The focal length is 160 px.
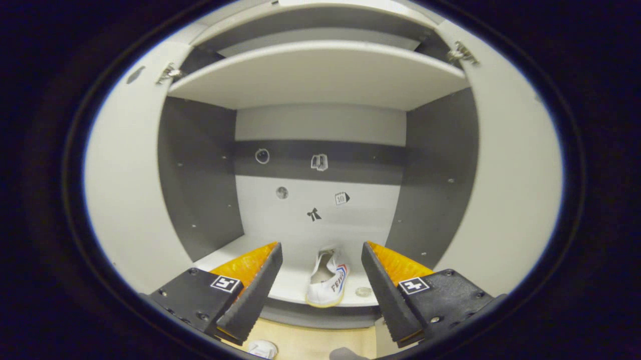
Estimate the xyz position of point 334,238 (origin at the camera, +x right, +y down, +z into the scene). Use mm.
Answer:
(41, 193, 474)

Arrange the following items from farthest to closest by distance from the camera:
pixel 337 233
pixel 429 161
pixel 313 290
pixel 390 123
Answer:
pixel 337 233, pixel 390 123, pixel 429 161, pixel 313 290

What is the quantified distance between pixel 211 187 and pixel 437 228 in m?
0.51

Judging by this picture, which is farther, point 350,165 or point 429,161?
point 350,165

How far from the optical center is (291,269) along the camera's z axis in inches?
13.46

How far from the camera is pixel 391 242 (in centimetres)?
40.9

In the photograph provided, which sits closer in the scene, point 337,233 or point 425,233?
point 425,233

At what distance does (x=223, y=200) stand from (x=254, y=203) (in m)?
0.11

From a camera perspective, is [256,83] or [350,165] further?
[350,165]

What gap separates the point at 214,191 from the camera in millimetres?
360

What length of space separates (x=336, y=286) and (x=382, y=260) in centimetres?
18.4

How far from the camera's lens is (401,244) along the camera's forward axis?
1.125 ft

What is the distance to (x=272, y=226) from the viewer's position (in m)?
0.49

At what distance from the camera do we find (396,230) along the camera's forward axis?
1.295ft

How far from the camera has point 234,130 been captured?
41.7cm

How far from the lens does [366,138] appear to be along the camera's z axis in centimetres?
38.8

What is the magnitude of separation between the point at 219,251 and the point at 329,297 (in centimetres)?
34.4

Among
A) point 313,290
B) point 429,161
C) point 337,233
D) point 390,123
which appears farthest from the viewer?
point 337,233

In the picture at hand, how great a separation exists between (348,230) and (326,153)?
26.5cm

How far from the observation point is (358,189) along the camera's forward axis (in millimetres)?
426

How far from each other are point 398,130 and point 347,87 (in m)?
0.20

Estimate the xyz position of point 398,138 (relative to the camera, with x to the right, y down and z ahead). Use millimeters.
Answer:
(205, -139, 375)

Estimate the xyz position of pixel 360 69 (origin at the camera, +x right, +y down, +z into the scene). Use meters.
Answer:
(0.056, -0.186, 0.167)
